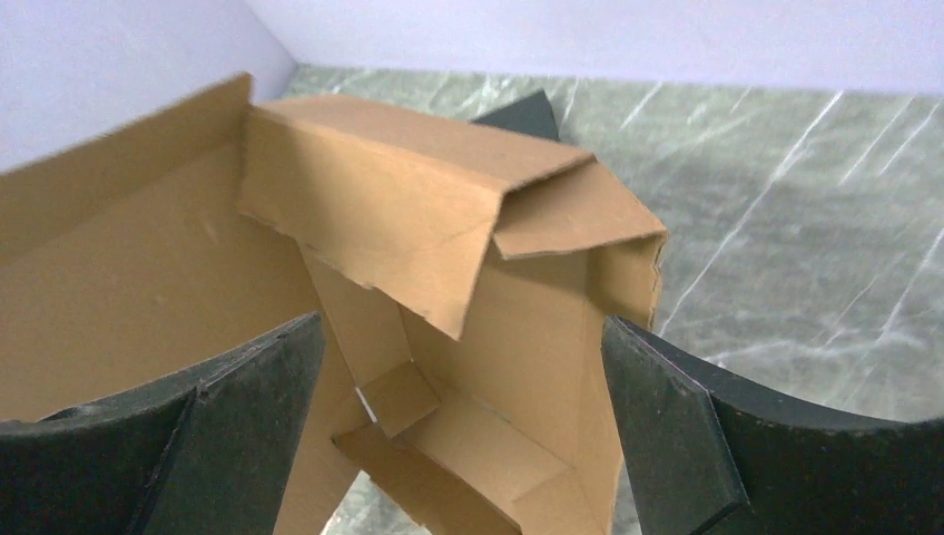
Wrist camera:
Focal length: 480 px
- the box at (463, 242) distance to camera: 18 centimetres
